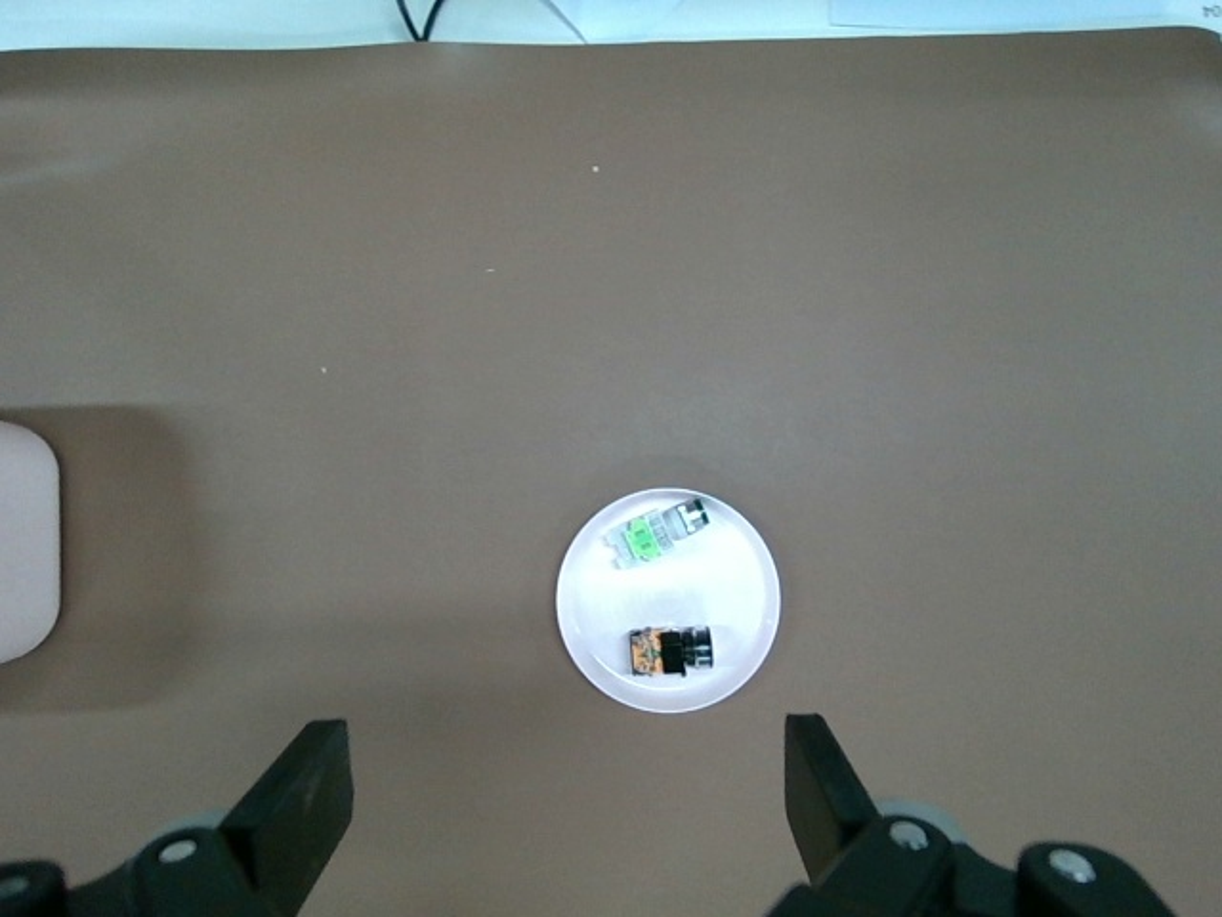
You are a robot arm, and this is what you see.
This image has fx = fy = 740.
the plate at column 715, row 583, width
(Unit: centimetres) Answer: 18.3cm
